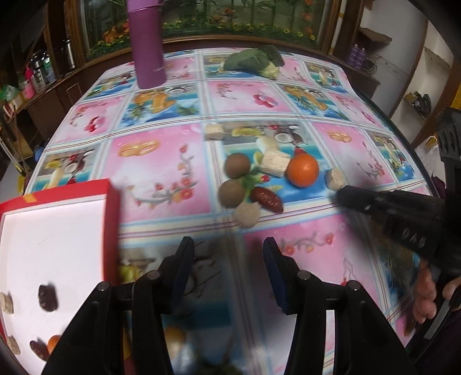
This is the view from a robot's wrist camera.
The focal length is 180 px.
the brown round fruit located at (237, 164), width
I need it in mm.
26mm
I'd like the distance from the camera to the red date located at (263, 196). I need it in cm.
14.8cm
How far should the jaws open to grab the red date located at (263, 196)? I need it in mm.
16mm
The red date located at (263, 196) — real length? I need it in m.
0.031m
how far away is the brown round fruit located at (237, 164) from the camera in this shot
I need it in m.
0.161m
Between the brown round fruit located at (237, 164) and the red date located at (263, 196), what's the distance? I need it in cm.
3.8cm
